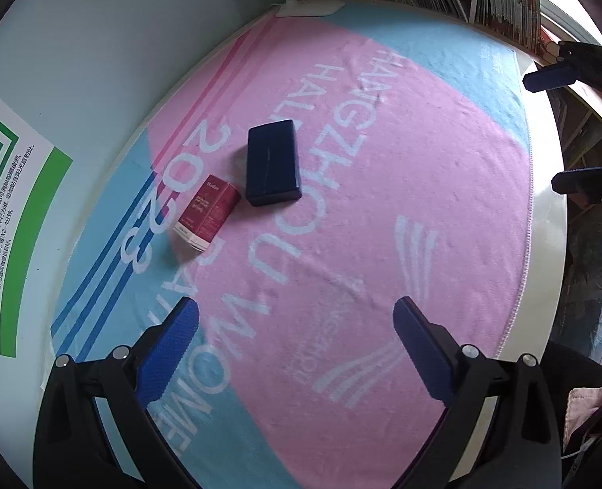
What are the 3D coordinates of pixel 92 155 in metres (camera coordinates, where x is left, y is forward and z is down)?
(0.379, 0.301, -0.159)

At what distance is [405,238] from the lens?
0.634 feet

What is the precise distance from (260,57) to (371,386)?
47.6cm

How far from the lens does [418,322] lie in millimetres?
87

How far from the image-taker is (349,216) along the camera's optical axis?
210mm

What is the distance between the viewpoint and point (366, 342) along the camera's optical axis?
6.95 inches

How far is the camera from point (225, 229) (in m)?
0.232

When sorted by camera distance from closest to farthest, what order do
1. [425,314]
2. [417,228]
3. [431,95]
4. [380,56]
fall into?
[425,314] → [417,228] → [431,95] → [380,56]

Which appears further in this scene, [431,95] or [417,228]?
[431,95]

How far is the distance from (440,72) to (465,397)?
14.77 inches

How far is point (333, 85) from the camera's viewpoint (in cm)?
26.4

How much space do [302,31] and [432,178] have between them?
38.1 cm

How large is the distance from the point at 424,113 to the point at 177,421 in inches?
17.06

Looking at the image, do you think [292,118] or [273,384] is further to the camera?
[292,118]

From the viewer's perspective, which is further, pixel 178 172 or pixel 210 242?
pixel 178 172

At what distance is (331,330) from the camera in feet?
0.609

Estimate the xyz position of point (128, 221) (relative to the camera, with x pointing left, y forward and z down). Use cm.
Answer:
(23.7, 27.4, -3.0)

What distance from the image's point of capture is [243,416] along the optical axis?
0.575 feet

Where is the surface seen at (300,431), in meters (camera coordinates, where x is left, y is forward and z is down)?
(0.000, 0.163, 0.159)

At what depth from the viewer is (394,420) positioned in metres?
0.151

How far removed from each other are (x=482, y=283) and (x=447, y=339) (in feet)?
0.450

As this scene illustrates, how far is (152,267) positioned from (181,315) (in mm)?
188

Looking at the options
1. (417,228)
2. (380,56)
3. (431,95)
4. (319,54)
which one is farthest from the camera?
(319,54)
